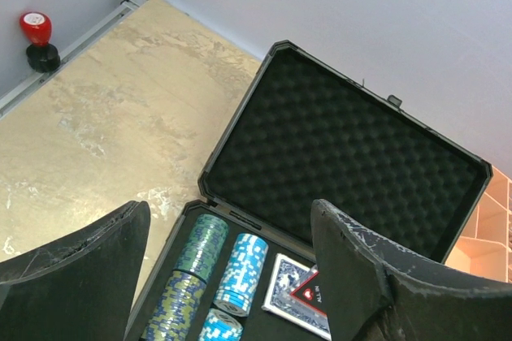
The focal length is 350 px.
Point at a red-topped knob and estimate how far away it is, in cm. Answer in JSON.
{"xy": [35, 22], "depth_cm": 44.0}
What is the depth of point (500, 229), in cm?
55.8
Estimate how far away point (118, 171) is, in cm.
44.1
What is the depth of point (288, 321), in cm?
37.2
